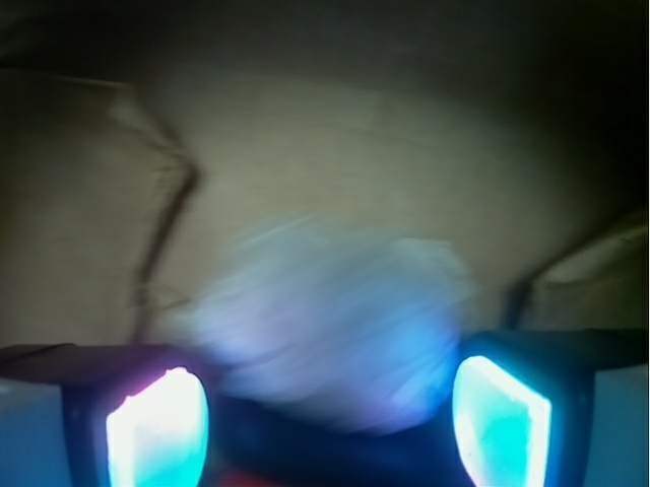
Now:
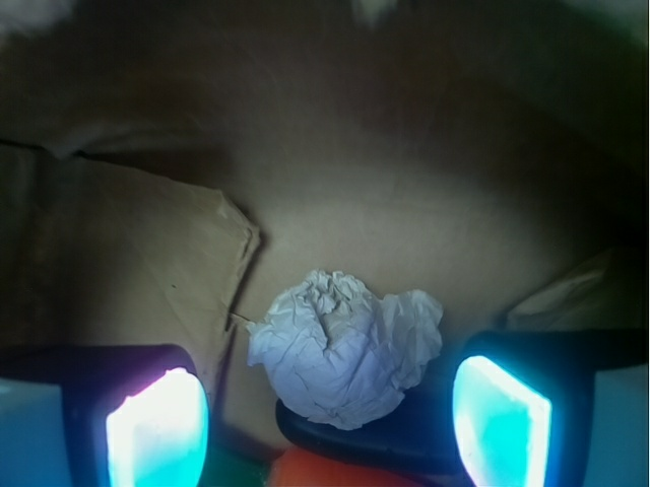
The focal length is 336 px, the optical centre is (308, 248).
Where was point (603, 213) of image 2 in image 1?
[633, 165]
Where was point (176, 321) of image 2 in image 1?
[58, 291]
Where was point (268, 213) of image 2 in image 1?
[200, 140]
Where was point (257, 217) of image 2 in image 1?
[183, 142]
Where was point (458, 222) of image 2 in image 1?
[461, 164]
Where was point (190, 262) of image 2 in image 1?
[80, 205]
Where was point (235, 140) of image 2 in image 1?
[156, 30]
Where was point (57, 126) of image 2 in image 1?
out of view
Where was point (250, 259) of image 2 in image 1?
[170, 203]
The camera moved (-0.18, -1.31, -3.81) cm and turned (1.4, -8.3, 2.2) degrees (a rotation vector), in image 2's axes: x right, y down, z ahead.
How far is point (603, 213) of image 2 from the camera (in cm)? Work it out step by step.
Match in image 1: (633, 165)
Lens distortion: too large to triangulate
Estimated depth ≈ 11.0 cm
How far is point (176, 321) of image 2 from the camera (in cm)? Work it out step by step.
Match in image 1: (58, 291)
Lens distortion: too large to triangulate
Estimated depth ≈ 13.9 cm
